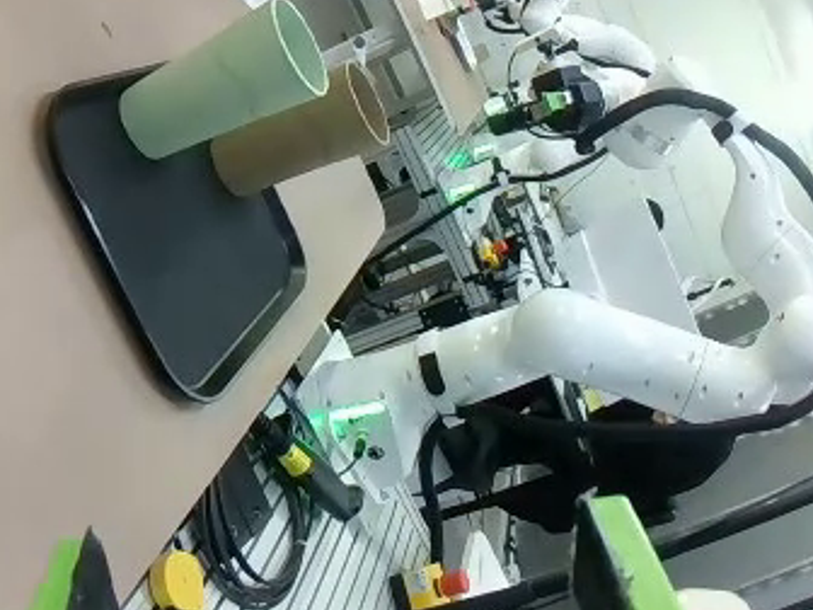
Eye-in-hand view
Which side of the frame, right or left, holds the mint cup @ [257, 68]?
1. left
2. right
1
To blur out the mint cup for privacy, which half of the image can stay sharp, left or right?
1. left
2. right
2
